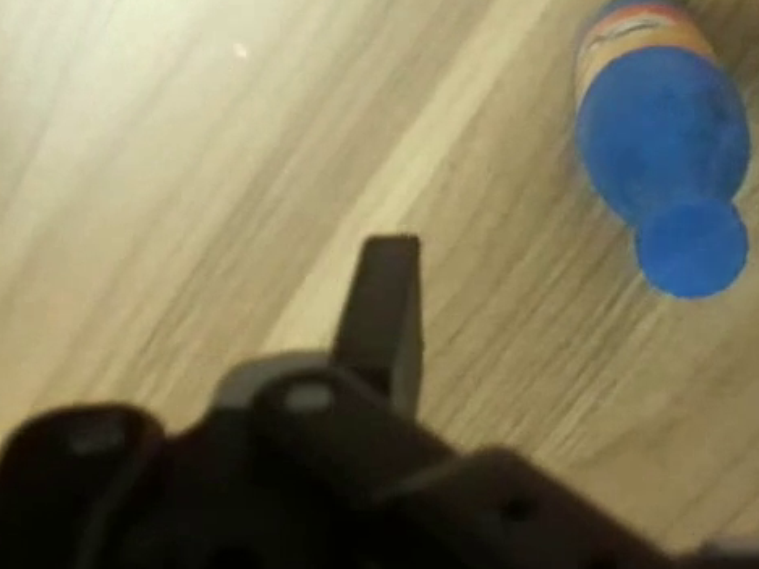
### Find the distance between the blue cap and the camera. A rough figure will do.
18 centimetres

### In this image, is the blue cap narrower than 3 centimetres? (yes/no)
yes

